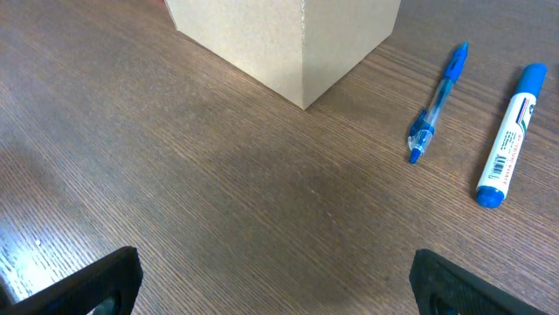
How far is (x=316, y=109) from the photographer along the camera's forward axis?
0.244m

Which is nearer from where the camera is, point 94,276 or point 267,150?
point 94,276

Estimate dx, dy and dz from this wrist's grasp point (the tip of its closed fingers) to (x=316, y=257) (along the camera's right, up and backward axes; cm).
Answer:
(2.6, -3.0, -8.6)

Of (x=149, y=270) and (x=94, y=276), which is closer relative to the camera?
(x=94, y=276)

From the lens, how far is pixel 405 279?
16.9 cm

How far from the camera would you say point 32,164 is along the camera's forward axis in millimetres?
245

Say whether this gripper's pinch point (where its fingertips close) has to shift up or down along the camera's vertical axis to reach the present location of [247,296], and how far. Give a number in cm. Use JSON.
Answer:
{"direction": "down", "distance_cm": 5.1}

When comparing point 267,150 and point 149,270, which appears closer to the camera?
point 149,270

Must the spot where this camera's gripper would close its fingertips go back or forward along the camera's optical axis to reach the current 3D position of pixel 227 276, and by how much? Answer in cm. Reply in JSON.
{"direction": "forward", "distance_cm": 8.5}

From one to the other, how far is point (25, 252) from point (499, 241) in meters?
0.321

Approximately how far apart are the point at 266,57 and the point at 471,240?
0.630 feet

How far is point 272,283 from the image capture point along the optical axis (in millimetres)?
176

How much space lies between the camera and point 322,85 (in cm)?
24.1

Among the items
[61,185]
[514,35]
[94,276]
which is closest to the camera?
[94,276]

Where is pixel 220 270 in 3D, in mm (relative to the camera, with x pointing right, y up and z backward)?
(-37, -74, -183)

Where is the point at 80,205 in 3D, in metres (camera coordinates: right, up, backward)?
(-0.153, -0.038, -0.219)

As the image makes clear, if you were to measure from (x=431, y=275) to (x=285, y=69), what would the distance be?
0.174m

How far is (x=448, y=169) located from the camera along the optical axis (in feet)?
0.667

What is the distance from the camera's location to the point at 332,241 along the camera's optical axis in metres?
0.185

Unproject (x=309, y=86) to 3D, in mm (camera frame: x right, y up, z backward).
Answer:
(26, 56, -225)

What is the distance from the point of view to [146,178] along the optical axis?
22.6cm

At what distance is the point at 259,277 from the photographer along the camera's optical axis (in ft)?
0.585

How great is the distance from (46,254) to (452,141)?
31.0 cm

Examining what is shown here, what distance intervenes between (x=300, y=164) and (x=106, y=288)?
158 millimetres

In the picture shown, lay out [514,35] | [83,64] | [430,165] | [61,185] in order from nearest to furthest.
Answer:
[430,165], [61,185], [514,35], [83,64]

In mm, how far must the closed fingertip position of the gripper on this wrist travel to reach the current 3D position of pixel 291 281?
91

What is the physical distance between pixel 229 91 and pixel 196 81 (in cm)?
3.8
